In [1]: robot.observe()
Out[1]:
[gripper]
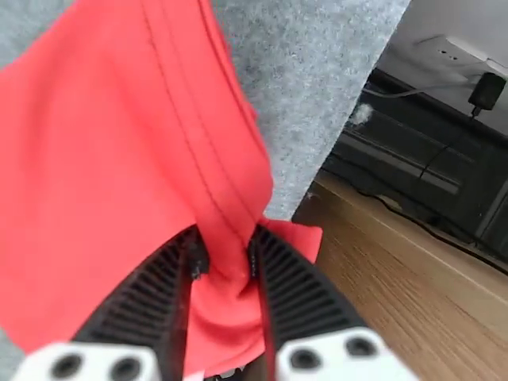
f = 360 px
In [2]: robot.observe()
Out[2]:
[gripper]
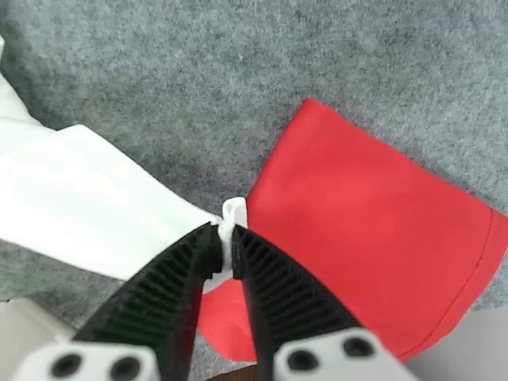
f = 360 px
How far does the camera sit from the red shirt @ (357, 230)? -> 8 in
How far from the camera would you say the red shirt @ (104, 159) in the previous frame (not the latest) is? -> 5 in
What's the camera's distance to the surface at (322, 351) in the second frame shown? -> 3 in
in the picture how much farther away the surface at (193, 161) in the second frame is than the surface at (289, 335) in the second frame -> 4 in
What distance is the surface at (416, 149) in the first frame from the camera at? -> 34 in
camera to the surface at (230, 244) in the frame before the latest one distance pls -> 5 in
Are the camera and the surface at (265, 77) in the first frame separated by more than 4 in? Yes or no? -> Yes
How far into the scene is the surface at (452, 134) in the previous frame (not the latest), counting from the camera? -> 34 in
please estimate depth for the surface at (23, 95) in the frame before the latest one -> 5 in
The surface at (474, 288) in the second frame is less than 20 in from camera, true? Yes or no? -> Yes
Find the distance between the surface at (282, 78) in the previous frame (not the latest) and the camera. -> 6 in
